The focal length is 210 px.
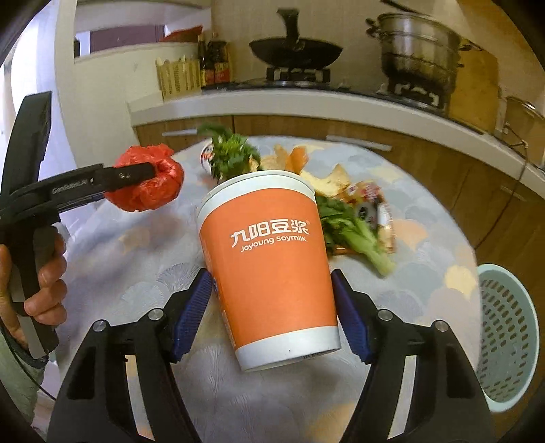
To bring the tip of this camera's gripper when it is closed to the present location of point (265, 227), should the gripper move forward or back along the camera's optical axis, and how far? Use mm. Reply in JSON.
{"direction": "back", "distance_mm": 20}

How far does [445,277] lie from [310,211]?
177 millimetres

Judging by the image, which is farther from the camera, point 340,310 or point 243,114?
point 243,114

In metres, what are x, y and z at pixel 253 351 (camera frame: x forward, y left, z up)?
(0.079, 0.008, -0.056)

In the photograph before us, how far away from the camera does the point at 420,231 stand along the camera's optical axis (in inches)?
8.32

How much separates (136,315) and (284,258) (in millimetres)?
162

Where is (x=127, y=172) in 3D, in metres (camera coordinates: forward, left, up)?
(0.139, 0.120, 0.041)

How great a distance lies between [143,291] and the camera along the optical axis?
0.569ft

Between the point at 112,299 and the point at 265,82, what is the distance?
733 mm

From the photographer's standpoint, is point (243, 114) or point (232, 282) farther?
point (243, 114)

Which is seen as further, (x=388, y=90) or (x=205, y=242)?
(x=388, y=90)

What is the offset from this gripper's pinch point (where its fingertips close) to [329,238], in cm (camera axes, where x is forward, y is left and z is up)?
(6.6, -5.4, 2.1)

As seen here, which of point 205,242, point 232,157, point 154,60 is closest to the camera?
point 205,242

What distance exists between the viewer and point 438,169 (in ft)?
1.190

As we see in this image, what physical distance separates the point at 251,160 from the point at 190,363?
0.603 feet

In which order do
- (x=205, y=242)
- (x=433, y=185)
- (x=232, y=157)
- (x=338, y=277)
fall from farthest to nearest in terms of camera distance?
1. (x=433, y=185)
2. (x=232, y=157)
3. (x=205, y=242)
4. (x=338, y=277)

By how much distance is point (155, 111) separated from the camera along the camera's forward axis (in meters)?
0.495

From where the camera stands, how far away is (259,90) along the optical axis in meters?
0.418

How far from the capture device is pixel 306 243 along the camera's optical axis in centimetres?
10.9

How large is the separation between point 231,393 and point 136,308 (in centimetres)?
12.0

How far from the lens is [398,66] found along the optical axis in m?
0.413

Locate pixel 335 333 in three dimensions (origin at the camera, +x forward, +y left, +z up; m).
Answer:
(0.086, -0.030, -0.053)

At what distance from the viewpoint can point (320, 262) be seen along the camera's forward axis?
10.6 cm

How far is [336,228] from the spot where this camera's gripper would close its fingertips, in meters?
0.091

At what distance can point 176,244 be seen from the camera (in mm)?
219

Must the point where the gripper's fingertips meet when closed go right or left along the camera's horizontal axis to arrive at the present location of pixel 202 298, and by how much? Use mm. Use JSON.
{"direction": "left", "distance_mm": 37}

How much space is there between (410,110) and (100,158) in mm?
842
